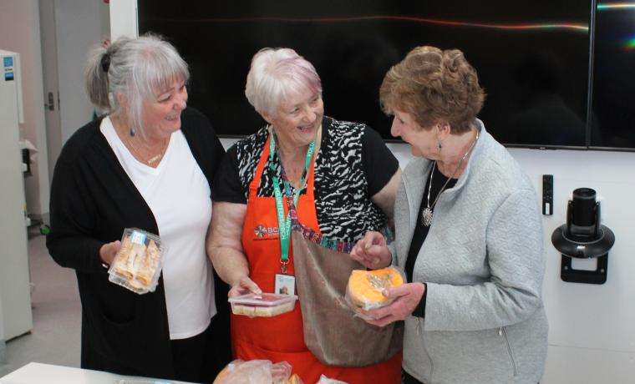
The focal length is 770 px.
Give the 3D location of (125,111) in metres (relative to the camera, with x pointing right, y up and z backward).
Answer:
(-0.57, 0.24, -2.28)

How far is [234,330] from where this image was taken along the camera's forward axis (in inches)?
98.6

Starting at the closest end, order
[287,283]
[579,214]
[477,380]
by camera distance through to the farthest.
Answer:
[477,380] < [287,283] < [579,214]

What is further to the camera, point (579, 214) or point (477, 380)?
point (579, 214)

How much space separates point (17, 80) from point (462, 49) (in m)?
2.78

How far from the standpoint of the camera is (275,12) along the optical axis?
319 centimetres

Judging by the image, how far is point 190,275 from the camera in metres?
2.38

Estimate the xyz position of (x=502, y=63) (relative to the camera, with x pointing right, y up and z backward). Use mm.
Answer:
(703, 487, -2904)

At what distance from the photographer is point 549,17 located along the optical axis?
281 centimetres

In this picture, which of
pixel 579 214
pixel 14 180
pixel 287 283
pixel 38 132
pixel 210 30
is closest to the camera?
pixel 287 283

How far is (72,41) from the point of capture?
732 cm

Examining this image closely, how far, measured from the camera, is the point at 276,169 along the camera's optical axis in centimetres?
231

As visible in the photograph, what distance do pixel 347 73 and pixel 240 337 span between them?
1.23m

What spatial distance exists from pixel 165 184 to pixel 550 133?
1.48 meters

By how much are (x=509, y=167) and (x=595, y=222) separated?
1094mm

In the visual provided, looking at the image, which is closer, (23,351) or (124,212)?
(124,212)

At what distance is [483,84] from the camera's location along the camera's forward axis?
2.95 m

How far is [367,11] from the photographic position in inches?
120

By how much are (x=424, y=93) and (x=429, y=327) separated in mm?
575

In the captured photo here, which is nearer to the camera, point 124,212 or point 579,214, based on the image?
point 124,212

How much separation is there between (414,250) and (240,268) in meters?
0.55

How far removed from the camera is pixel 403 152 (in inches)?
126

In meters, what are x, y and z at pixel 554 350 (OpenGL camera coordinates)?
(0.95, -0.64, -3.08)
